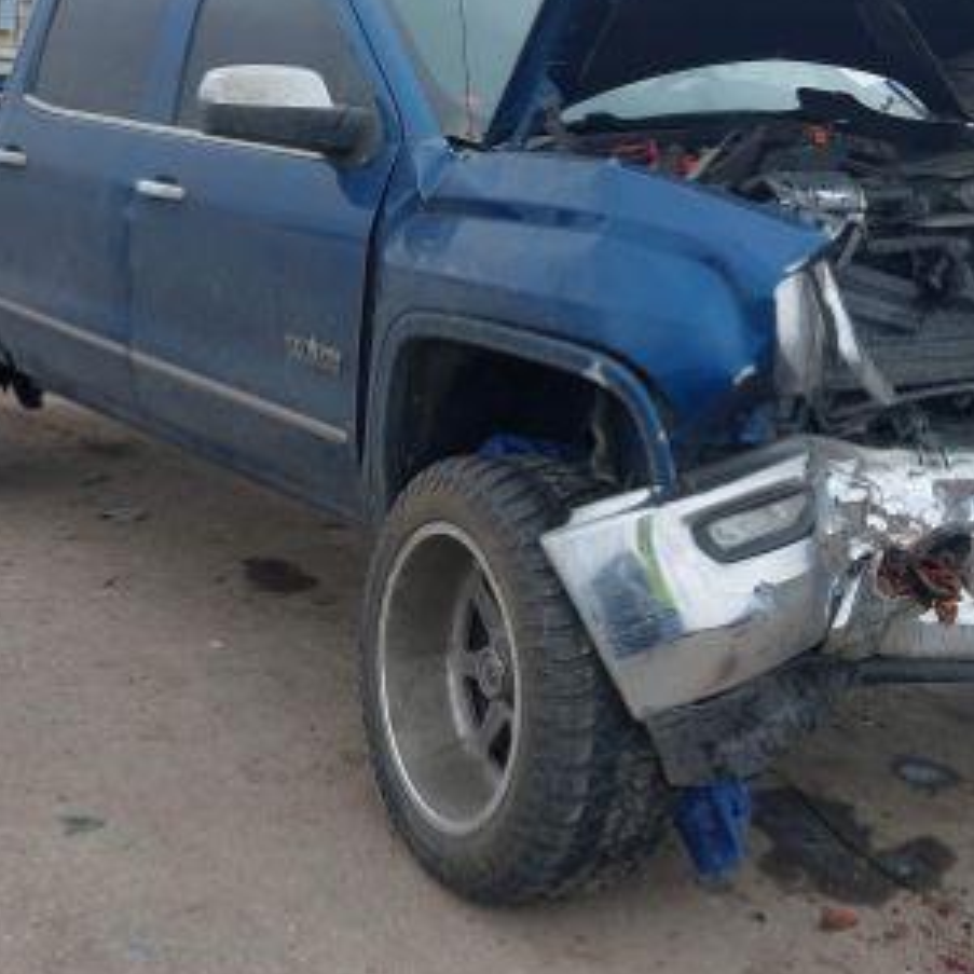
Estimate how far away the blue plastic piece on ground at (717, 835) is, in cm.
334.6
